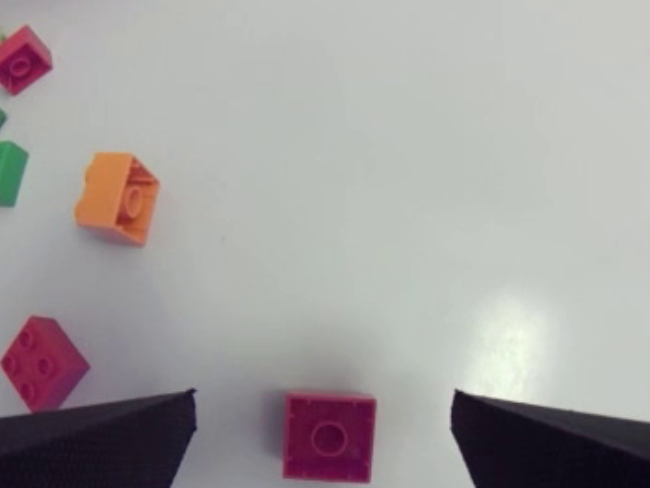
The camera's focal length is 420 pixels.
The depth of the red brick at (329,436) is 0.15 meters.
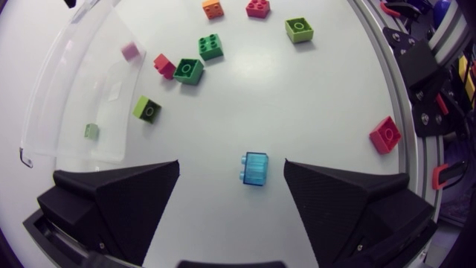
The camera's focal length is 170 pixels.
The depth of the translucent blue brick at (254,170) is 0.15 meters.
